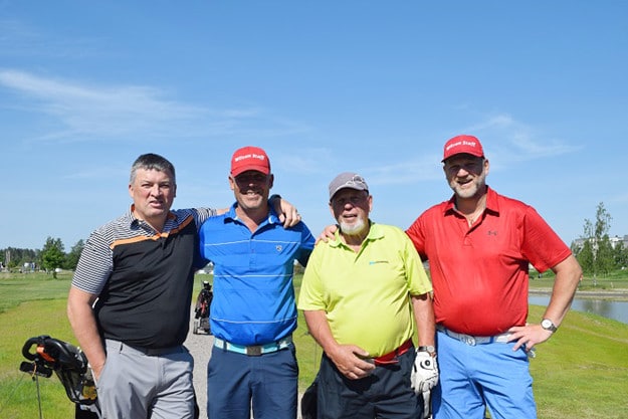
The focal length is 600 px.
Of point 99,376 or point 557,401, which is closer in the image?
point 99,376

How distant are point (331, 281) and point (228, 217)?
1.10 m

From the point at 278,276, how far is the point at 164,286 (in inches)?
36.5

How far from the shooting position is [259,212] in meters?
5.18

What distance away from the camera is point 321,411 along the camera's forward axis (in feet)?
16.2

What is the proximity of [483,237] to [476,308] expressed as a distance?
1.93ft

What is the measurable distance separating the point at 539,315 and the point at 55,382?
26.3 m

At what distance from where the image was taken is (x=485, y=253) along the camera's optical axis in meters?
4.90

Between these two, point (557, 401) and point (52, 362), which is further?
point (557, 401)

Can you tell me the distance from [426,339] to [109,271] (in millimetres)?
2592

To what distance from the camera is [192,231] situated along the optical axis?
17.0 ft

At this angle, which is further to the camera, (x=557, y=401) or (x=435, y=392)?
(x=557, y=401)

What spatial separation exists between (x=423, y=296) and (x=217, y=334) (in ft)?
5.67

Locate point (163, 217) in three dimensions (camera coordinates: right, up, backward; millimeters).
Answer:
(-1245, -66, -4949)

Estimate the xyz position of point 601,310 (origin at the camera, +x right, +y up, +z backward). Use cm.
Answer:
(2364, -835, -4931)

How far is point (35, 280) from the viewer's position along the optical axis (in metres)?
77.3

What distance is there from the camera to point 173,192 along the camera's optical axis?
507cm

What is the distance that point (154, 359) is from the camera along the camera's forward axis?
4836mm

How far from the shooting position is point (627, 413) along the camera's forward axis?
975 centimetres

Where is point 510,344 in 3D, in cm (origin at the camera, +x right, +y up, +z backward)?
(162, -111, -494)

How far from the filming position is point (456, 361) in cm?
501
